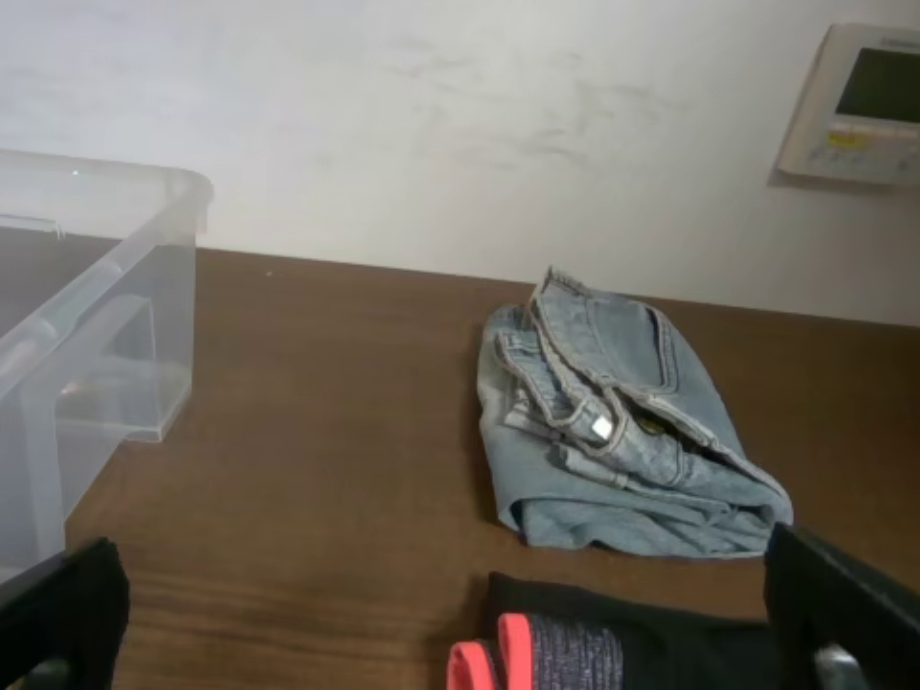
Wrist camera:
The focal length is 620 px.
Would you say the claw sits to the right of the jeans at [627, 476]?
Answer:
no
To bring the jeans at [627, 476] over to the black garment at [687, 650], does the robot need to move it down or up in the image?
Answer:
down
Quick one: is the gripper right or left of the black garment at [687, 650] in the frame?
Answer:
left
